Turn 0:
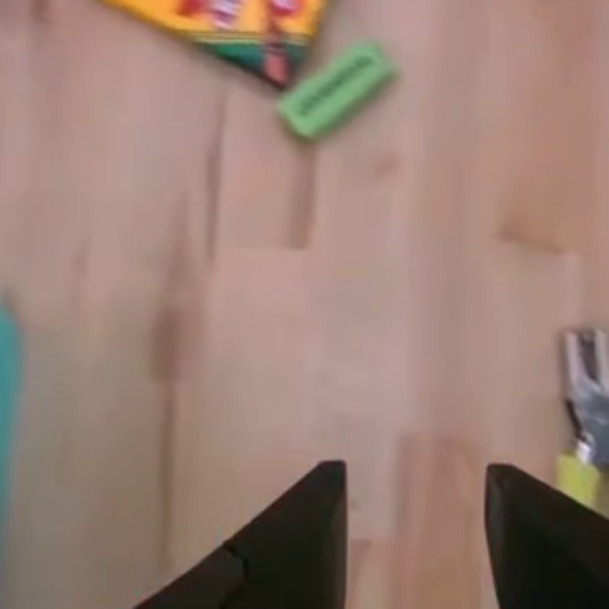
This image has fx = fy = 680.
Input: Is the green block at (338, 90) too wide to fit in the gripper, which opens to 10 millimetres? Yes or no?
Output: Yes.
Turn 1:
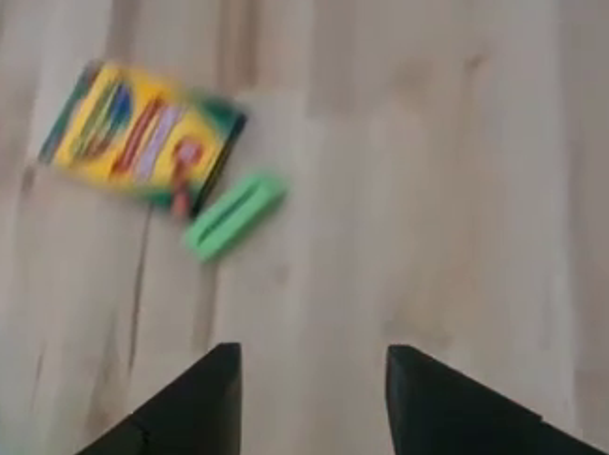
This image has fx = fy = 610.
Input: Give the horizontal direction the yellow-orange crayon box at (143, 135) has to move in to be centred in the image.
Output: Right.
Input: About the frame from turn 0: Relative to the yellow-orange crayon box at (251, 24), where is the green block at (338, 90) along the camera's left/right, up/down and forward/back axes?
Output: Right 39 millimetres, down 28 millimetres, forward 5 millimetres.
